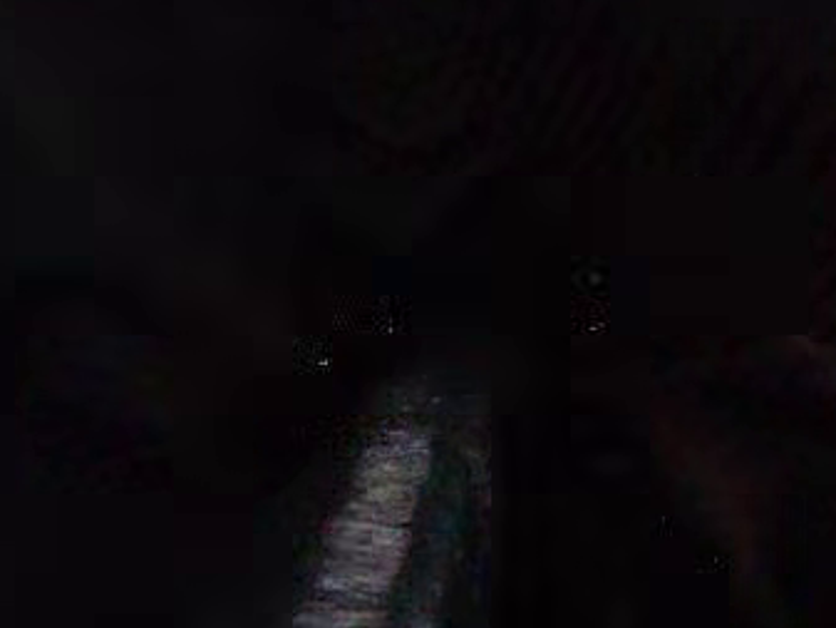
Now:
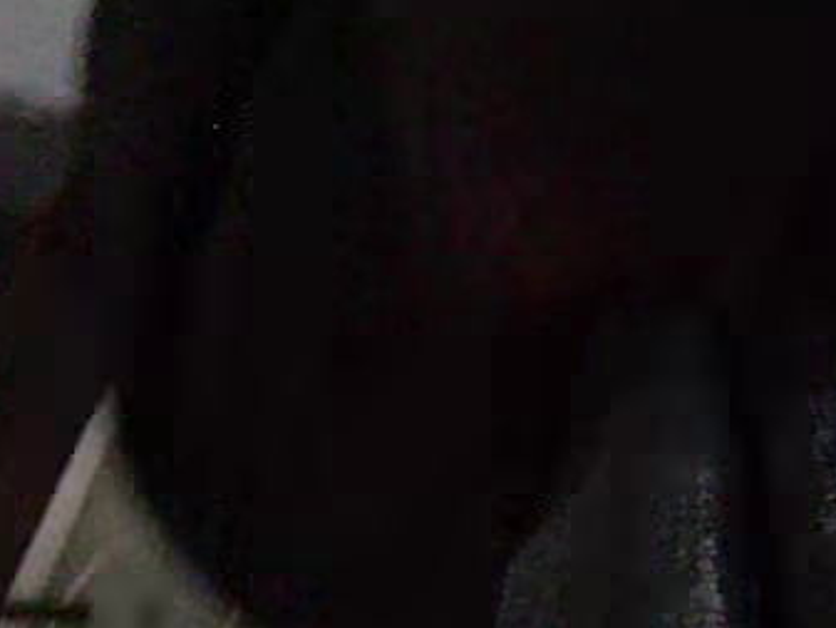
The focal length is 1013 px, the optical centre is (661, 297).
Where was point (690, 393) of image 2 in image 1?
moved
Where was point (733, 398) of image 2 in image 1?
moved
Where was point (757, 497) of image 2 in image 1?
moved
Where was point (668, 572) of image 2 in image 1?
on the gripper
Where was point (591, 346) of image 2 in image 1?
on the gripper
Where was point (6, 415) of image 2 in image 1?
out of view
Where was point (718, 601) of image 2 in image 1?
on the gripper
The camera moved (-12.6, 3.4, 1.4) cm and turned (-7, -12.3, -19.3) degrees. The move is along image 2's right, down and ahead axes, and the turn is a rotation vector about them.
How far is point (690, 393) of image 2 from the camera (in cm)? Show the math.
Match in image 1: it moved, so can't triangulate
Depth ≈ 7.0 cm
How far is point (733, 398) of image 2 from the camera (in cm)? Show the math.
Match in image 1: it moved, so can't triangulate
Depth ≈ 7.1 cm
